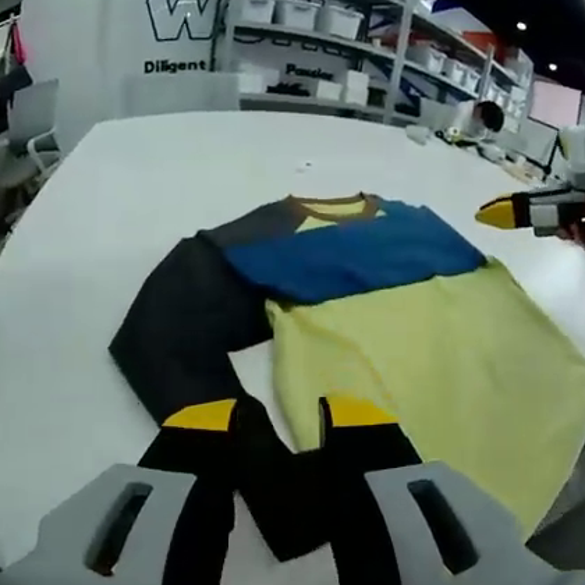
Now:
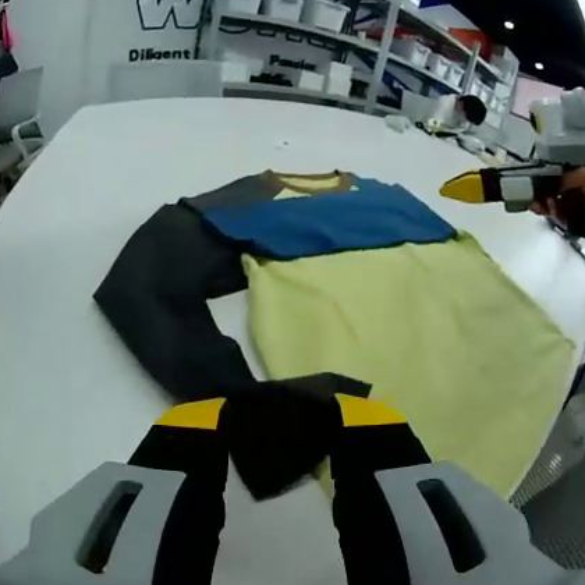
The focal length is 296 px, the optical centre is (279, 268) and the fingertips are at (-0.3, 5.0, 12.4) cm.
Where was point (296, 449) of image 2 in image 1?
[314, 510]
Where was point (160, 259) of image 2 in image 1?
[179, 305]
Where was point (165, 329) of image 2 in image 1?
[184, 387]
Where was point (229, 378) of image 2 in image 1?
[253, 444]
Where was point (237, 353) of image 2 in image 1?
[263, 415]
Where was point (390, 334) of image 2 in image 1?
[418, 382]
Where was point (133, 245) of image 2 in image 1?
[149, 288]
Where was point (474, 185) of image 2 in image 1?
[506, 212]
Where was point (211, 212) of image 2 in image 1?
[231, 248]
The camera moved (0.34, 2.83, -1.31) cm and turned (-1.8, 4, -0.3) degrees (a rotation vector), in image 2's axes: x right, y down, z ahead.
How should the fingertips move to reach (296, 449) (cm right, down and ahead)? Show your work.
Match in image 1: (314, 510)
Lens distortion: too large to triangulate
Estimated depth ~ 12.5 cm
Right of the camera ~ 0.9 cm
Down from the camera ~ 8.8 cm
Offset = (right, down, depth) - fingertips = (0.9, 8.8, 12.5) - (-0.3, 5.0, 12.4) = (1.2, 3.8, 0.1) cm
Between the fingers? no
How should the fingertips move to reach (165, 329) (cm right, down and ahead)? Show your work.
Match in image 1: (184, 387)
Lens distortion: too large to triangulate
Estimated depth ~ 16.8 cm
Right of the camera ~ -7.0 cm
Down from the camera ~ 3.7 cm
Offset = (right, down, depth) - fingertips = (-7.0, 3.7, 16.8) - (-0.3, 5.0, 12.4) = (-6.7, -1.3, 4.4) cm
Between the fingers? no
